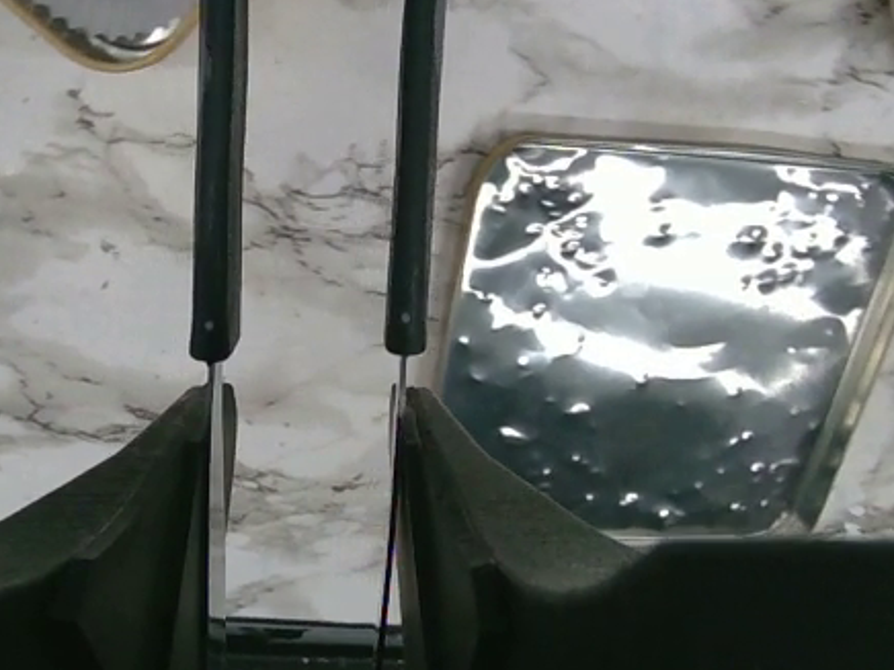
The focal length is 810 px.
[request] Fingertips to the silver foil tray near [675, 312]: how far?
(A) 219 mm
(B) 372 mm
[reply] A
